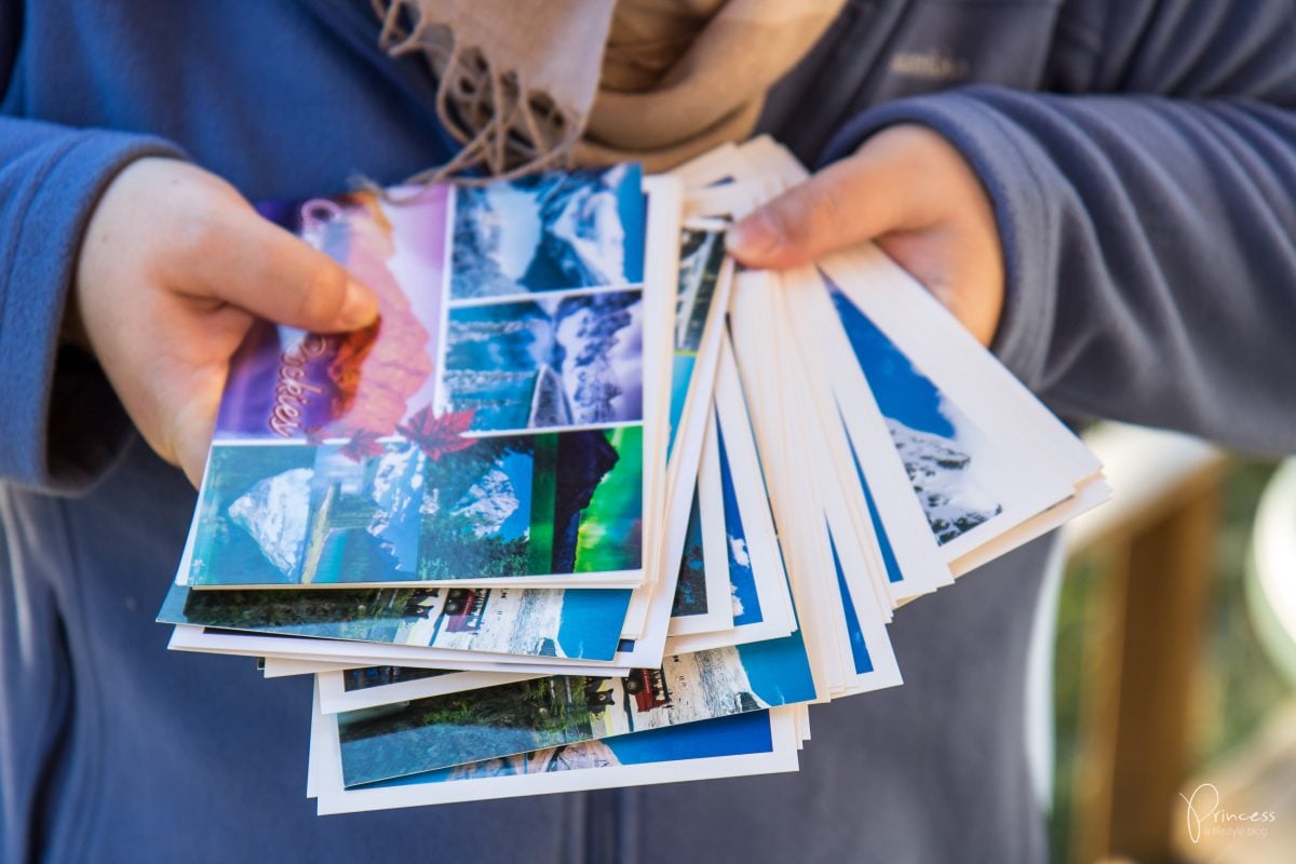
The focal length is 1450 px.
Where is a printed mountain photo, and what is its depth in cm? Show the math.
Position in the image: (568, 709)
Edge pixels: (342, 752), (809, 666)
Apparent size = √((809 − 342)² + (752 − 666)²) = 475 px
True size ≈ 13.7 cm
Distance from the camera = focal length × true size / apparent size = 1450 × 13.7 / 475 = 41.8 cm
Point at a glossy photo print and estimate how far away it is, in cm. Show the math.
Position in the image: (422, 617)
Edge pixels: (162, 609), (621, 624)
Apparent size = √((621 − 162)² + (624 − 609)²) = 459 px
True size ≈ 13.1 cm
Distance from the camera = focal length × true size / apparent size = 1450 × 13.1 / 459 = 41.4 cm
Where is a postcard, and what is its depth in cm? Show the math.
Position in the image: (454, 400)
Edge pixels: (193, 585), (675, 232)
Apparent size = √((675 − 193)² + (585 − 232)²) = 597 px
True size ≈ 18.6 cm
Distance from the camera = focal length × true size / apparent size = 1450 × 18.6 / 597 = 45.2 cm
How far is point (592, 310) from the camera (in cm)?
47.6
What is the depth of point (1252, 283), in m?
0.54
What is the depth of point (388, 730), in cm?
42.3
